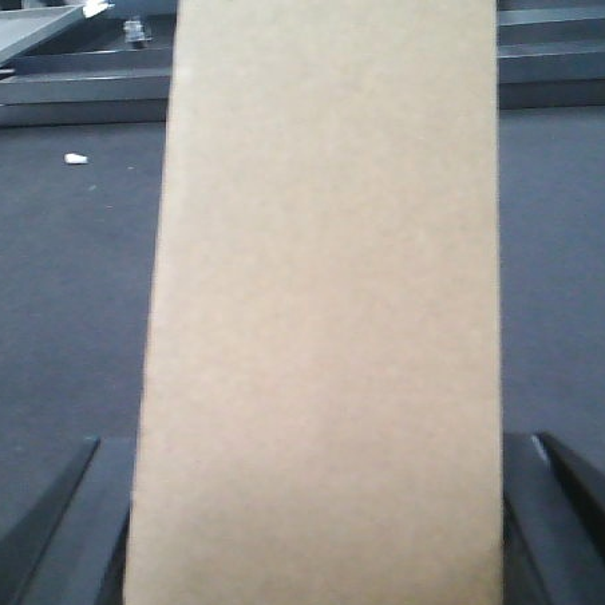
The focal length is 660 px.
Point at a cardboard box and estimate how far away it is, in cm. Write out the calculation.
Position in the image: (321, 296)
Opposite edges: (149, 321), (499, 321)
Apparent size = 499 - 149 = 350 px
Real size: about 4.9 cm
Depth = focal length * real size / apparent size = 660 * 4.9 / 350 = 9.2 cm
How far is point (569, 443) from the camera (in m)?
0.505
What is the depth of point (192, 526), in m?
0.088
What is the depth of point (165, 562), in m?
0.087
